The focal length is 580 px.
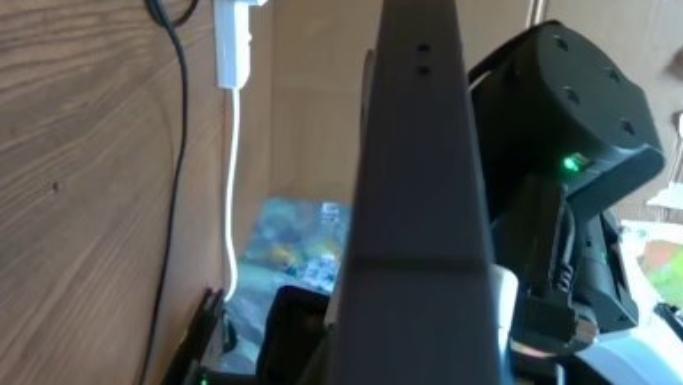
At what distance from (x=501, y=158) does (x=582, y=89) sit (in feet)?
0.123

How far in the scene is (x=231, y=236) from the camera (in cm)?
77.6

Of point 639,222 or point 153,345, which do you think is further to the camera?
point 639,222

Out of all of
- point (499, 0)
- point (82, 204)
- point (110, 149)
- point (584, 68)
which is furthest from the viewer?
point (499, 0)

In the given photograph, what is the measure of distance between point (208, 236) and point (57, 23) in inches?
15.16

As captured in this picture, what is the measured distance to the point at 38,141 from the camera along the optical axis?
0.995 ft

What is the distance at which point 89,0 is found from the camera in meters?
0.338

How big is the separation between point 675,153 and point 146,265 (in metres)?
0.930

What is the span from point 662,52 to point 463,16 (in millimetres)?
344

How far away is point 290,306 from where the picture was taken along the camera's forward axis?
0.656 feet

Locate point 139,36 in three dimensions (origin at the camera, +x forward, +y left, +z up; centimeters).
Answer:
(41.5, 14.5, 11.3)

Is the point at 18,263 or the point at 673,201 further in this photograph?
the point at 673,201

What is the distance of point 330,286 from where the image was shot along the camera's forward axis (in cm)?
115.1

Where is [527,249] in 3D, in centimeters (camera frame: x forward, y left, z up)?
(14.4, -4.7, -1.4)

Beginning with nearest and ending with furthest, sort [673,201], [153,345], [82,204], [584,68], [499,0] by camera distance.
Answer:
[584,68] < [82,204] < [153,345] < [499,0] < [673,201]

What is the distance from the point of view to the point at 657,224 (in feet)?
3.485

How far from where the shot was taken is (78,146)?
1.136 feet

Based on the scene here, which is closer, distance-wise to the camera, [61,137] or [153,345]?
[61,137]

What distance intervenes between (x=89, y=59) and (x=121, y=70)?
4.6 cm

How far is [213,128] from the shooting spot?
0.637 m

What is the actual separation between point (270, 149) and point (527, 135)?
85.6cm

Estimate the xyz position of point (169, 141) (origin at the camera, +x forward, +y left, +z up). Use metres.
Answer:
(0.505, 0.148, 0.045)

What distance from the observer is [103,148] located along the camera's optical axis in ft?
1.240
